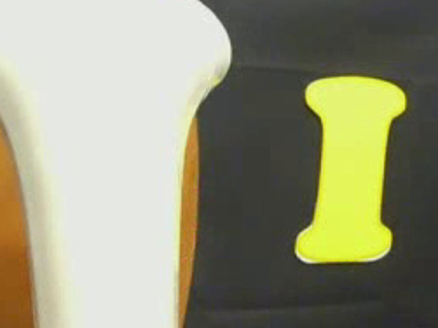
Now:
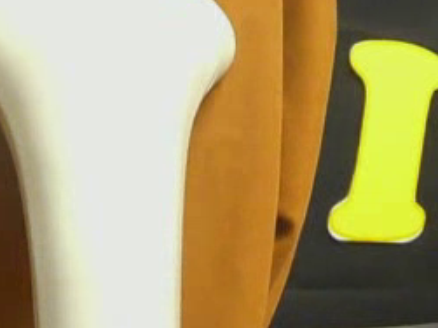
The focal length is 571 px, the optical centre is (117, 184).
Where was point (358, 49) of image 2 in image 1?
[313, 88]
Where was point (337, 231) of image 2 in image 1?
[305, 255]
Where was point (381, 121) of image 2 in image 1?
[340, 152]
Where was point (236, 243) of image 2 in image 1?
hidden
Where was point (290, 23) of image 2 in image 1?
hidden
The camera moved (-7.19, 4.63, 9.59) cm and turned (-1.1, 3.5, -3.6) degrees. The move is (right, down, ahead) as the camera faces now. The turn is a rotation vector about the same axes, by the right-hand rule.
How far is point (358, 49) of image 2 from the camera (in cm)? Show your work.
Same point in image 1: (313, 88)
Lens distortion: too large to triangulate
Depth: about 66.3 cm
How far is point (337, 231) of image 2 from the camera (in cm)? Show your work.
Same point in image 1: (305, 255)
Lens distortion: too large to triangulate
Depth: about 72.8 cm
